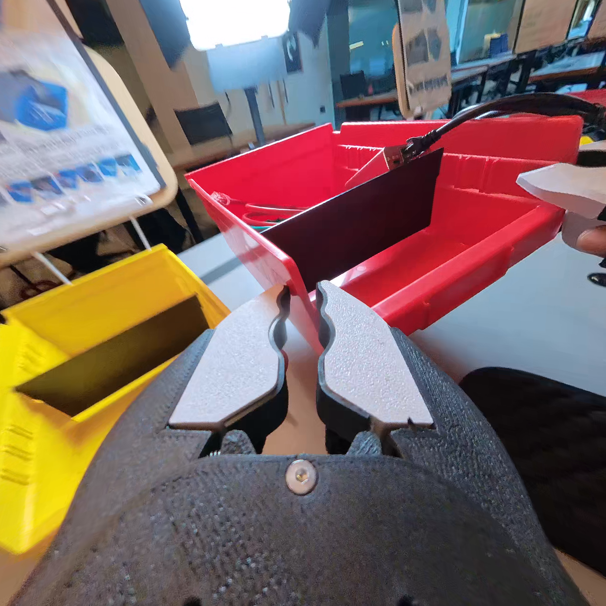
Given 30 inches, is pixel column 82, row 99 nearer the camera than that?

Yes

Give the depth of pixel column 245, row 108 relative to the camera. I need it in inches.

~174.7 inches

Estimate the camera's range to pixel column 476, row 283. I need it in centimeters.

~16.3 centimeters

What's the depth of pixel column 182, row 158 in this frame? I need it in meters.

~1.709 meters

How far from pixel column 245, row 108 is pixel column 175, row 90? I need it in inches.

~43.0 inches

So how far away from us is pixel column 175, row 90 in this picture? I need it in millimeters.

~3939 millimeters

